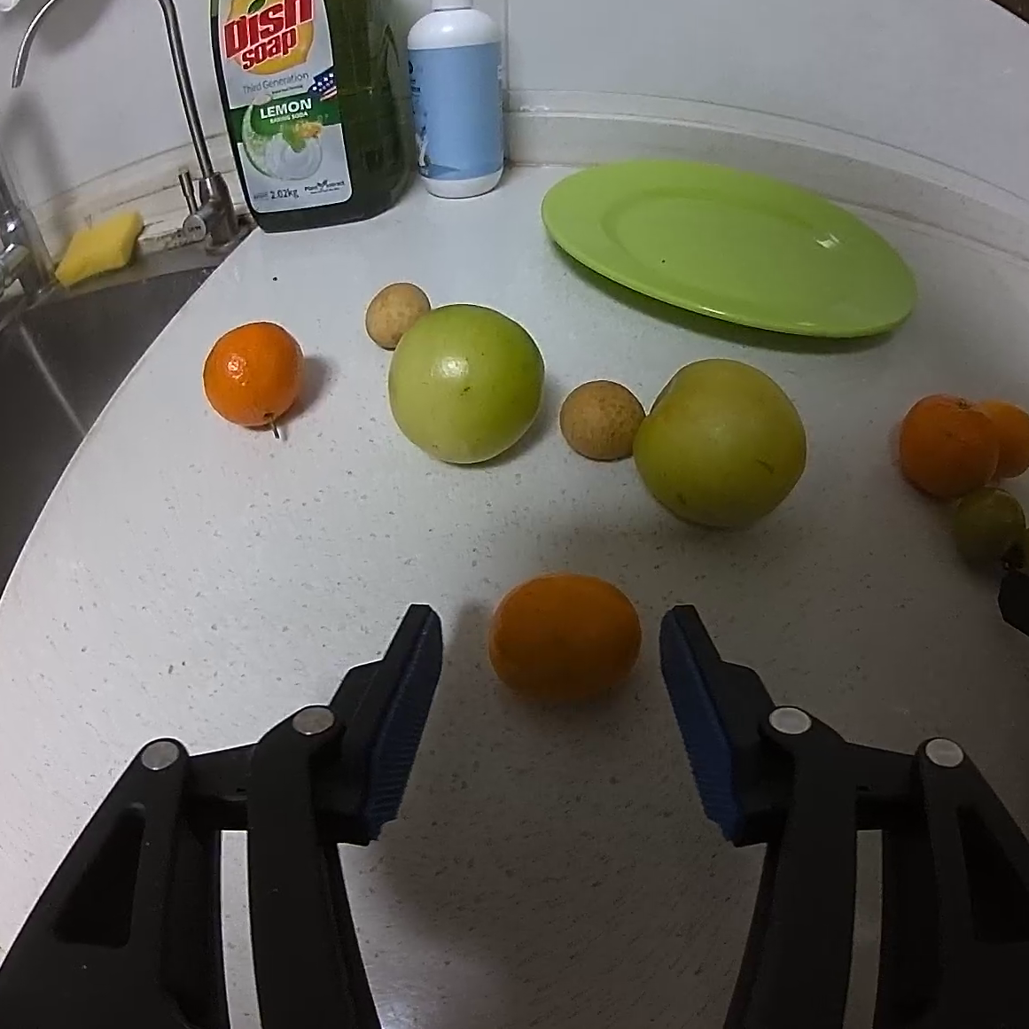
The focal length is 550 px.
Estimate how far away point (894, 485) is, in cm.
17.9
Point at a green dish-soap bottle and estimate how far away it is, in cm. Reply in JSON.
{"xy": [313, 82], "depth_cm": 23.6}
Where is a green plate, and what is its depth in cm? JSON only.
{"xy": [721, 243], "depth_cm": 28.9}
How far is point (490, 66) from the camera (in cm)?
27.1
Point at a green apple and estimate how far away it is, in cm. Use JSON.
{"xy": [721, 442], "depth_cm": 13.7}
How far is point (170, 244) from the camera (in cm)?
36.3
